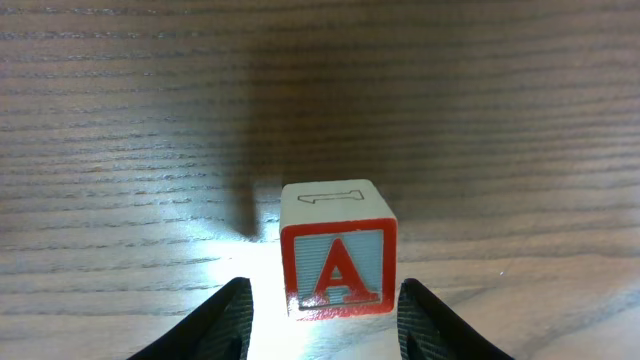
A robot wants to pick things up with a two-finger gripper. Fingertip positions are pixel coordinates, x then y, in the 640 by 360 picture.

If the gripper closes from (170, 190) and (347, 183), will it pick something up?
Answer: No

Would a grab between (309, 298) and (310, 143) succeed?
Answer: Yes

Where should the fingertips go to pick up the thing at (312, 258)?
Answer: [[245, 233], [407, 221]]

